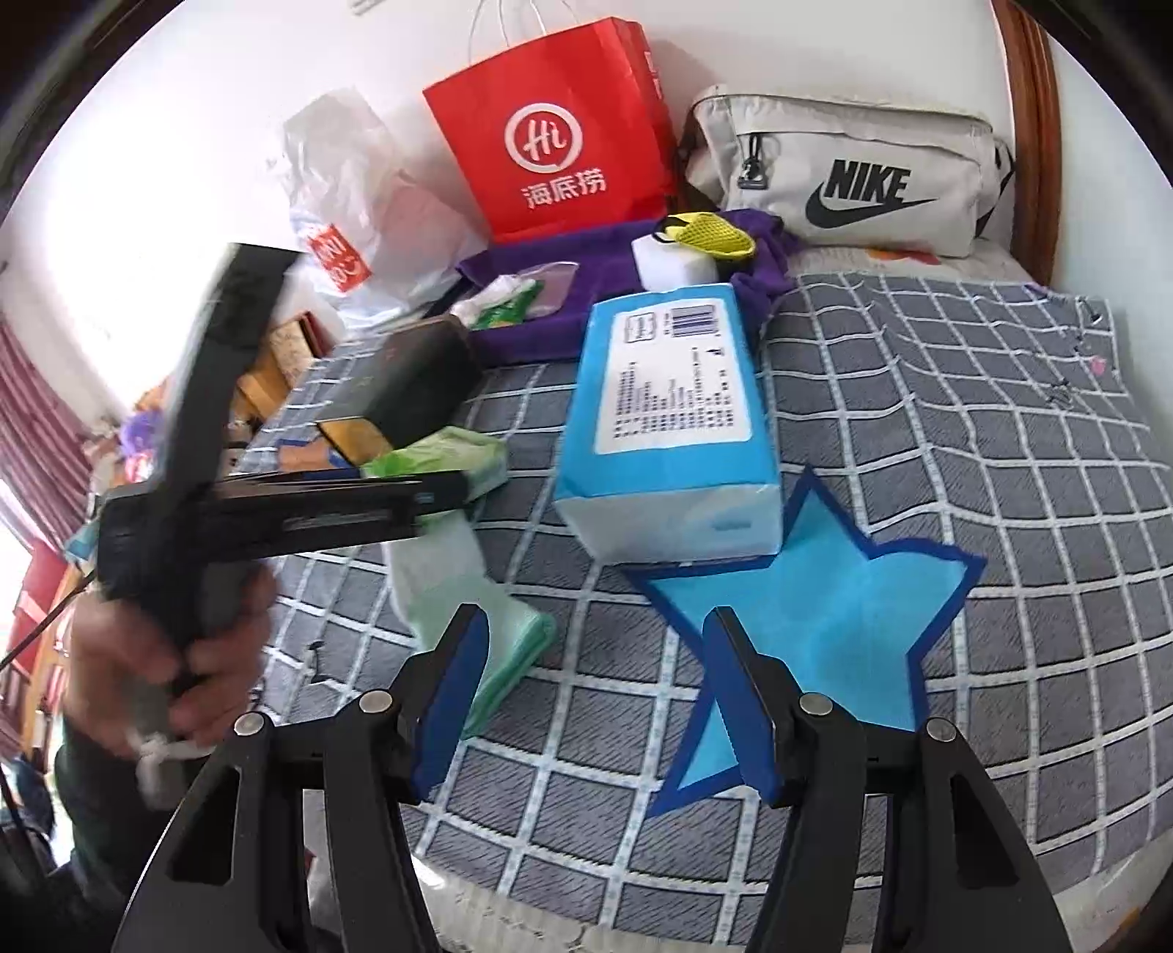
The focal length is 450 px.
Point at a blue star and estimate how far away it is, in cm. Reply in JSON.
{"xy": [852, 610], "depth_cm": 16.0}
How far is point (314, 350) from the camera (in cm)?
80.1
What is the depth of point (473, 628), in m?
0.106
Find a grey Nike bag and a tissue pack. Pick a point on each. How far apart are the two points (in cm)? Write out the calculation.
Grey Nike bag: pixel (849, 173), depth ≈ 29.0 cm
Tissue pack: pixel (669, 471), depth ≈ 16.8 cm
Difference in the image plane ≈ 36.1 cm
Depth difference = 29.0 − 16.8 = 12.2 cm
Straight-line distance = √(difference in the image plane² + depth difference²) = √(36.1² + 12.2²) = 38.1 cm
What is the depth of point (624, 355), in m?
0.220
